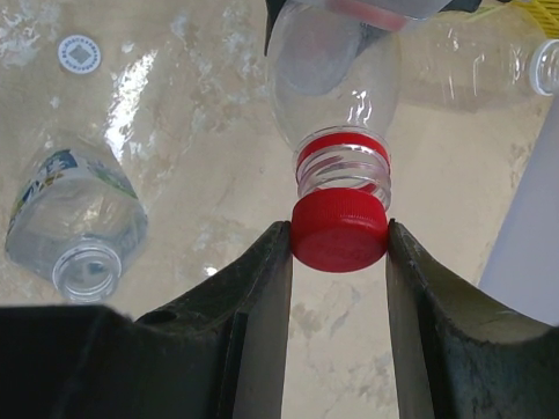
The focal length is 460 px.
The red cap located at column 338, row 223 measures 2.9 cm across.
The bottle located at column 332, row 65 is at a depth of 15.9 cm.
